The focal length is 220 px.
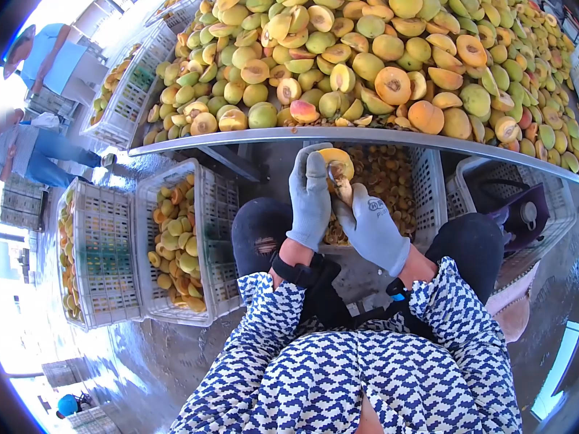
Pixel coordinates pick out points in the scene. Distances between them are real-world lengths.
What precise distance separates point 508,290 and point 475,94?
487 mm

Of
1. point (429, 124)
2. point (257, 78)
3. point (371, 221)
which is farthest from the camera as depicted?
point (257, 78)

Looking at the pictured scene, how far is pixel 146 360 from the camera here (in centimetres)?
89.8

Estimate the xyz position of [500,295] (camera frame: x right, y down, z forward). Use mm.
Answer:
(536, 209, 347)

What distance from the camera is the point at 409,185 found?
0.668m

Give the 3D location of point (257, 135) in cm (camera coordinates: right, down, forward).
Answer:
(-6.1, -15.2, 39.7)

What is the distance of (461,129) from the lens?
278mm

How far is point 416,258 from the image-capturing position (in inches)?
9.79

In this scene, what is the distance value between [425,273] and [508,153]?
0.329m

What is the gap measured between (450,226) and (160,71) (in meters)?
0.910

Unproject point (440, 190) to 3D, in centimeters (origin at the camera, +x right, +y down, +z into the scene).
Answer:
(35.1, -6.3, 43.1)

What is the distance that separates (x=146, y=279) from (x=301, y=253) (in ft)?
2.241

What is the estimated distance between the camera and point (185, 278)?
0.705 m

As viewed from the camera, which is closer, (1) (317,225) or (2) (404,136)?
(1) (317,225)

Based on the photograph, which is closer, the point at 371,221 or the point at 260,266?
the point at 371,221

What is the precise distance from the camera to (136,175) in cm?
108.9

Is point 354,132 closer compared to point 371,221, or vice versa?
point 371,221

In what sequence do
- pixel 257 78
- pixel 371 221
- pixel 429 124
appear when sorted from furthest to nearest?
pixel 257 78 > pixel 429 124 > pixel 371 221

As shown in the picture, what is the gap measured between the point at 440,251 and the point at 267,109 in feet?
1.328

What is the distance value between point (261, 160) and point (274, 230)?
563 millimetres

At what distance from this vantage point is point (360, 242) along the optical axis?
27.3 cm

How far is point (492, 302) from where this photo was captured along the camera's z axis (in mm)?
363

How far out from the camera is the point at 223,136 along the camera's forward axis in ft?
1.350
